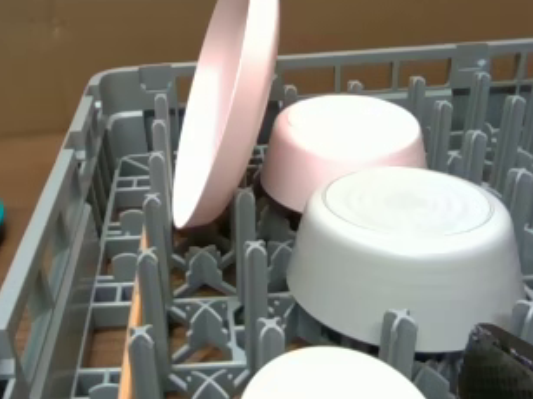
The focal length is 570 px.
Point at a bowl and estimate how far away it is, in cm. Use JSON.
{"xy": [405, 243], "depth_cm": 24.8}
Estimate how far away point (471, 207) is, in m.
0.268
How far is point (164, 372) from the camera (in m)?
0.297
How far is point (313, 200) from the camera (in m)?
0.292
